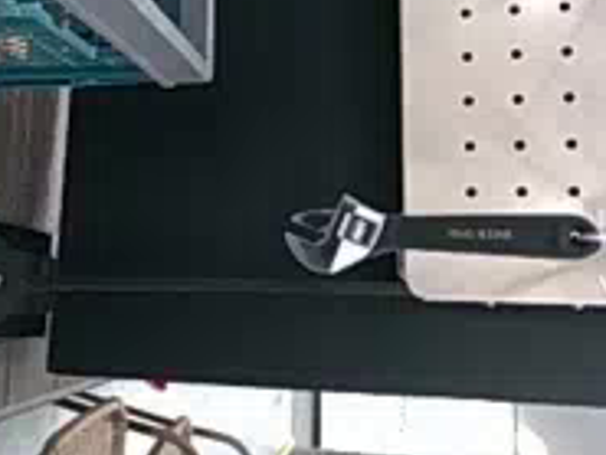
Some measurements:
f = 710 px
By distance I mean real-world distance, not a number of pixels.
Operator: Compute the norm of the vector from the spot at column 335, row 263 to the spot at column 329, row 80.
Robot: About 172 mm
Operator: How far off is the spot at column 355, row 319 from whoever took this picture?
Robot: About 479 mm
Operator: In this picture, how far from the camera is the spot at column 31, row 292?
Robot: About 477 mm
Operator: depth of the spot at column 335, row 263
Robot: About 372 mm
Operator: If you stretched a string from the spot at column 483, row 387 straight to the spot at column 31, row 292, how long would it be?
Robot: About 301 mm
